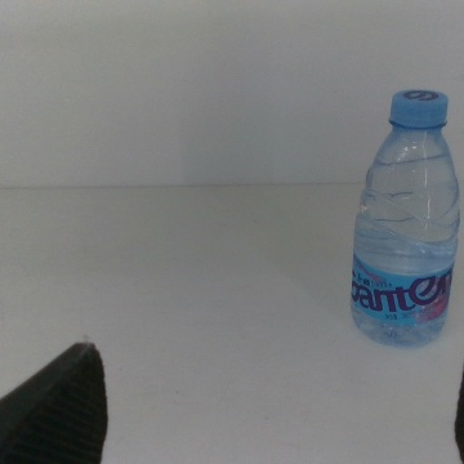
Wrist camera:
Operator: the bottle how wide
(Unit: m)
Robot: 0.062
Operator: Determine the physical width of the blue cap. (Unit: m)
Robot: 0.031
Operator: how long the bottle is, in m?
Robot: 0.166
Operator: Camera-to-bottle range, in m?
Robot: 0.361
